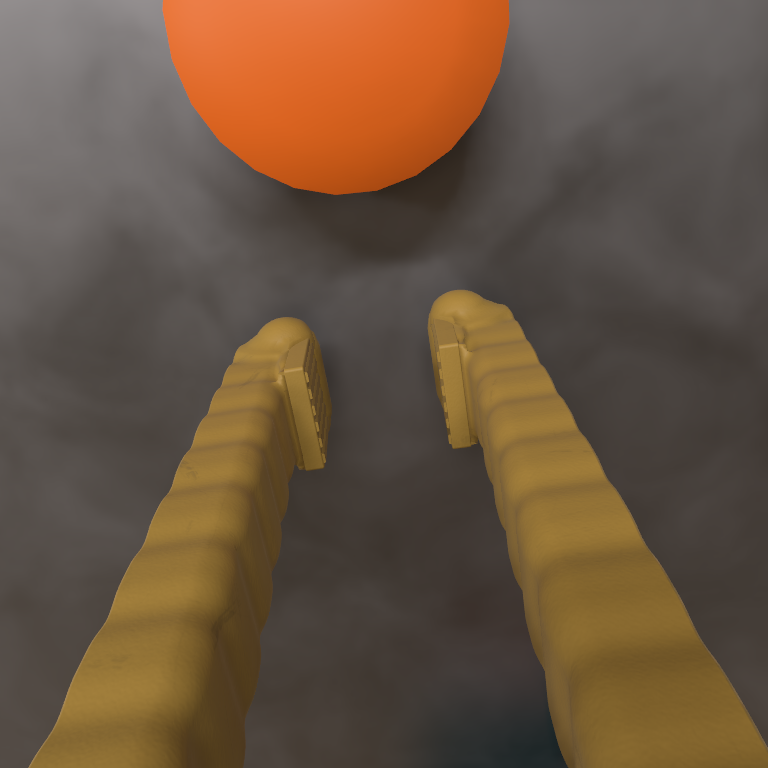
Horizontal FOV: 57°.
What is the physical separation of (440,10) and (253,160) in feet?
0.203

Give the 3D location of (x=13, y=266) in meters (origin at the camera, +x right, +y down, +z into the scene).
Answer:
(-0.129, -0.041, 0.245)

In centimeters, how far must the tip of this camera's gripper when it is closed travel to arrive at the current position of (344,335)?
2.9

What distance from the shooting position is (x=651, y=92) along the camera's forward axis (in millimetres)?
228

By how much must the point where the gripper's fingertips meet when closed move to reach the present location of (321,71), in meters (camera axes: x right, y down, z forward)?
(-0.014, -0.074, -0.055)

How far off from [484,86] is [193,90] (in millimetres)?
78

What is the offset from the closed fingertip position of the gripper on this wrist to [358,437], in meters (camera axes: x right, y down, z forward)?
(-0.008, 0.026, 0.037)

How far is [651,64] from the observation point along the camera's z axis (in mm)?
226

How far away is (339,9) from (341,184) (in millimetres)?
43

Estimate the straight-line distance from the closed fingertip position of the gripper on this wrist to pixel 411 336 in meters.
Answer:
0.028

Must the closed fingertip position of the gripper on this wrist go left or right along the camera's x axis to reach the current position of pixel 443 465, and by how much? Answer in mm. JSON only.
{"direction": "right", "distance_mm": 25}

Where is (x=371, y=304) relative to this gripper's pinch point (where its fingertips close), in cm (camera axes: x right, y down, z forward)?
(-0.3, -2.3, 1.8)

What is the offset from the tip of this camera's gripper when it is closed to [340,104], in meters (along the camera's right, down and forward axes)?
(-0.009, -0.067, -0.052)

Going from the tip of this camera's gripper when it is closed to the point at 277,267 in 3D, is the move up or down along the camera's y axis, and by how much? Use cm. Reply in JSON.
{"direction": "up", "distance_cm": 3.6}

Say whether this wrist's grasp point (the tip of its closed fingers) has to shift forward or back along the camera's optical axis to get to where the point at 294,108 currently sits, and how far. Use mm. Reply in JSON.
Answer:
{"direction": "back", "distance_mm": 52}

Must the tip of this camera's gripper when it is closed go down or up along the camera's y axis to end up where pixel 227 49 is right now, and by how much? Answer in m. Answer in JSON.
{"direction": "up", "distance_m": 0.079}

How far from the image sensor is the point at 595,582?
0.096 meters

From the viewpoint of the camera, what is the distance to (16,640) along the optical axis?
302mm

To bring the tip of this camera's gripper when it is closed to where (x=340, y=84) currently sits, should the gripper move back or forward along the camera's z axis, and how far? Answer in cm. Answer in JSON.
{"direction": "back", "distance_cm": 5.4}

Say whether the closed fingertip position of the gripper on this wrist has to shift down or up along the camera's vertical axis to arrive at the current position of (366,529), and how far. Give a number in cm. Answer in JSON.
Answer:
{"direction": "down", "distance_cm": 6.4}
